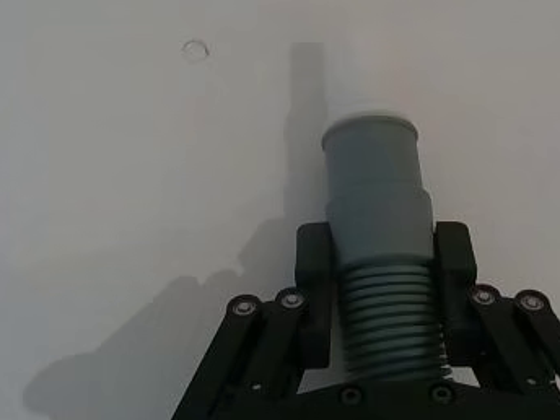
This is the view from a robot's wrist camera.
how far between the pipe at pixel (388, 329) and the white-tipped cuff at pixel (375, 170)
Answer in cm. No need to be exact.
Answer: approximately 4 centimeters
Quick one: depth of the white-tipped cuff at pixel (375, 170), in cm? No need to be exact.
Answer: approximately 16 centimeters
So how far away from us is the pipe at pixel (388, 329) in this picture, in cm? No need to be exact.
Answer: approximately 15 centimeters
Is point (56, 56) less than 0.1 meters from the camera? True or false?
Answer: false
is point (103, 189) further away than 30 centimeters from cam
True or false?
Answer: false
